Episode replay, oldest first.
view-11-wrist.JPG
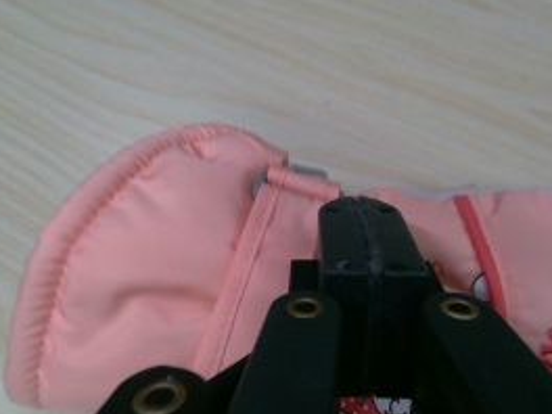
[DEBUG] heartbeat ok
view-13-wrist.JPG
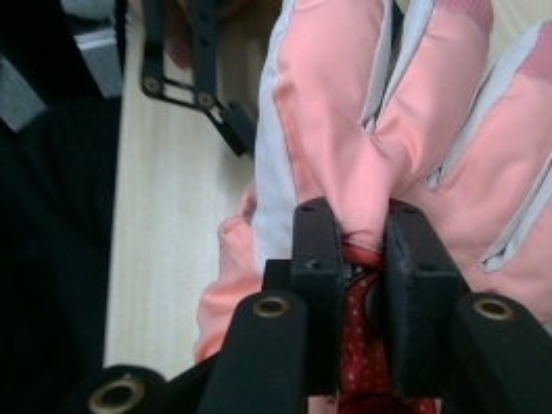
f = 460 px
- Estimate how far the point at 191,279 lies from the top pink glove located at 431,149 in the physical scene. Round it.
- approximately 0.14 metres
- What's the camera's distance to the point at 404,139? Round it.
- approximately 0.10 metres
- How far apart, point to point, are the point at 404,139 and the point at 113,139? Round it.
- approximately 0.28 metres
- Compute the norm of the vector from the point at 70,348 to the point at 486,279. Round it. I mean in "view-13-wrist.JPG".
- approximately 0.27 metres
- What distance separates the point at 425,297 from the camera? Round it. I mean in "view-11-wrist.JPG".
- approximately 0.08 metres
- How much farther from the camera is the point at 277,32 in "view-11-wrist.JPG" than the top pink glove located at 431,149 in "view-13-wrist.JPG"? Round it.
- 0.11 metres
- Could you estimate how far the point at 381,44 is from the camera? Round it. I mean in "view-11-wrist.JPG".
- approximately 0.21 metres
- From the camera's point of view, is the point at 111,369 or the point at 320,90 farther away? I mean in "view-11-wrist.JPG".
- the point at 320,90
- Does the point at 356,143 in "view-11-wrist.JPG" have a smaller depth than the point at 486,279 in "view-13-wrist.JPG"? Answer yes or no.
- no
